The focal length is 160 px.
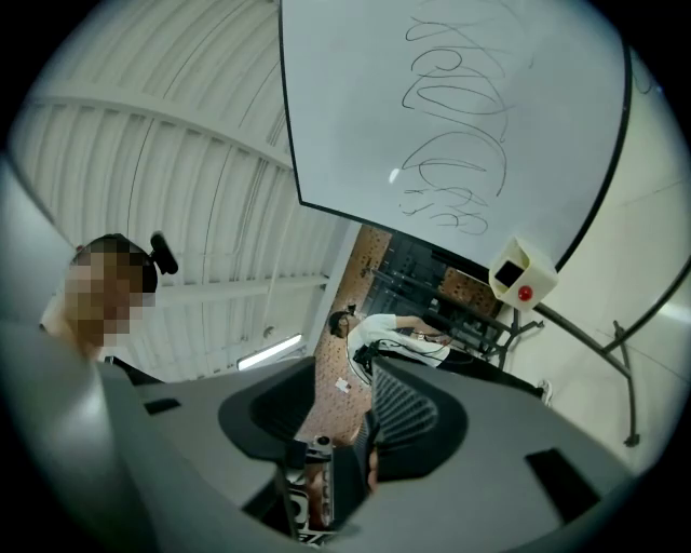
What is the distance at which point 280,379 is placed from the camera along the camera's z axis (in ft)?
0.229

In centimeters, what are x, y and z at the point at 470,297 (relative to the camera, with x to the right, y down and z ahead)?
(196.3, 36.4, 214.6)

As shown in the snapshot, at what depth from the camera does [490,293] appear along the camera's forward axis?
1979mm

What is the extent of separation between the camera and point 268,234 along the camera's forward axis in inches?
76.02

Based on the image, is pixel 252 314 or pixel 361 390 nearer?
pixel 252 314

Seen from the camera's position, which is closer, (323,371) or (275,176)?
(275,176)

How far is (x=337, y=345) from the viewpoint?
3.184 m

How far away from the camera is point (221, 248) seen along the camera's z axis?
1506 mm

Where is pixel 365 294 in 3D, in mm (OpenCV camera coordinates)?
(383, 356, 2838)

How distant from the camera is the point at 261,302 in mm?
2295

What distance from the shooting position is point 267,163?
4.811ft

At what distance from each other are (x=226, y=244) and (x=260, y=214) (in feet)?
1.706

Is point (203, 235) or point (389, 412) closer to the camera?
point (389, 412)

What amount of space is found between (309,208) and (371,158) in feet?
6.811

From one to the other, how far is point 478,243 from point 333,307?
3.020m

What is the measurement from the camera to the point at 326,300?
327.4 cm

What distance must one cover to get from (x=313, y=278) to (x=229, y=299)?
1.520 m
